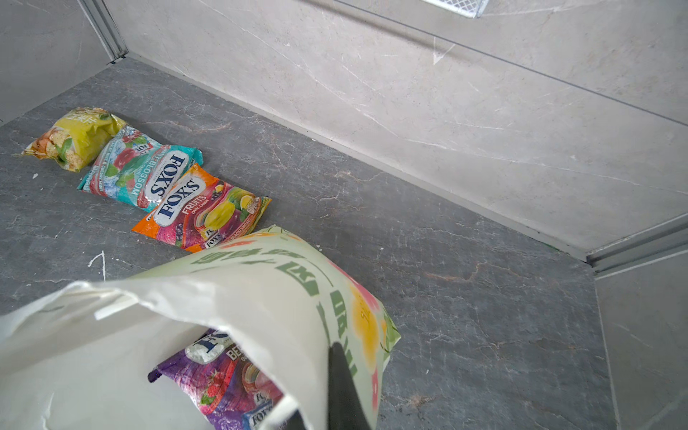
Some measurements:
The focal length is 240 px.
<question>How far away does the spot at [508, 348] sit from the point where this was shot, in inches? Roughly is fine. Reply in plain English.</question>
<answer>From the lens, the spot at [508, 348] is about 14in away.</answer>
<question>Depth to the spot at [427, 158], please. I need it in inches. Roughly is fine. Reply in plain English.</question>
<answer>Along the camera's viewing axis, the spot at [427, 158] is 18in out.</answer>
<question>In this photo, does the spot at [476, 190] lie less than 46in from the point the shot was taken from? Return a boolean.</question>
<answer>True</answer>
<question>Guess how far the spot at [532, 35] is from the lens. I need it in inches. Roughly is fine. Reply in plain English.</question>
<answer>Relative to the camera, the spot at [532, 35] sits at a depth of 11in.</answer>
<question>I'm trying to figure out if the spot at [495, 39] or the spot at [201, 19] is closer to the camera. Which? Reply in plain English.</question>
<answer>In the comparison between the spot at [495, 39] and the spot at [201, 19], the closer to the camera is the spot at [495, 39].</answer>
